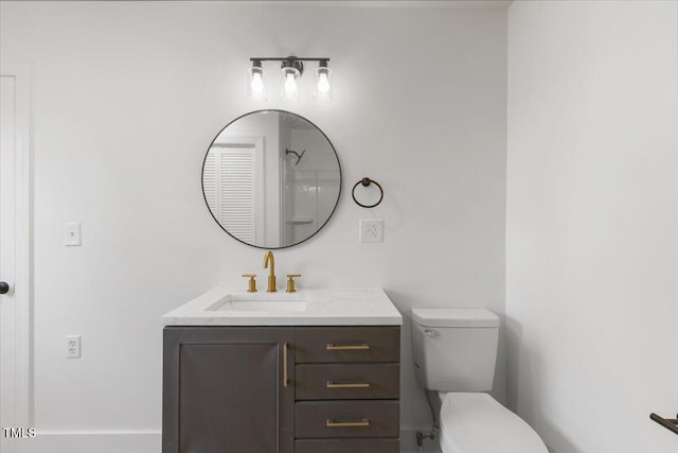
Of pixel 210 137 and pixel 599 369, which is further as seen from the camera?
pixel 210 137

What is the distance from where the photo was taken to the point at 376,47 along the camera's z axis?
182cm

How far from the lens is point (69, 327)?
5.79 ft

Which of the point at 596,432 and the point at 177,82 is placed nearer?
the point at 596,432

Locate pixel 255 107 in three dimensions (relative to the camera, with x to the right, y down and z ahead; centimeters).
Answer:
(-45, -64, 181)

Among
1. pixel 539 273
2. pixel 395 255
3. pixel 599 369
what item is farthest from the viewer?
pixel 395 255

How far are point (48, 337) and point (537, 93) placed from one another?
2.73 metres

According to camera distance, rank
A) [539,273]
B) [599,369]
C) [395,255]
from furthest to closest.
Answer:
[395,255] → [539,273] → [599,369]

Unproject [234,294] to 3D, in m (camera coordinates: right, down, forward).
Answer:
(-0.53, 0.34, 1.70)

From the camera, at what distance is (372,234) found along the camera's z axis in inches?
72.1

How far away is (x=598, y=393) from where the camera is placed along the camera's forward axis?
1211mm

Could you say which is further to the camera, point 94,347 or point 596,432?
point 94,347

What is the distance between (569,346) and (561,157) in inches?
30.3

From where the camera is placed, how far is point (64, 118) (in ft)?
5.79

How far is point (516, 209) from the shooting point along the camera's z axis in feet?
5.74

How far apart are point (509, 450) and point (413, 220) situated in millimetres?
1066

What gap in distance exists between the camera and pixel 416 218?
1835mm

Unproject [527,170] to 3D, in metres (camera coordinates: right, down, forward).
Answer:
(0.92, -0.28, 1.65)

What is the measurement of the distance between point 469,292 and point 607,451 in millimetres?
826

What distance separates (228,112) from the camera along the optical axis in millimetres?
1805

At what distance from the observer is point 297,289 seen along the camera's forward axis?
181cm

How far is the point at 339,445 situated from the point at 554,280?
111 cm

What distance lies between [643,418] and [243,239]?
5.66 ft
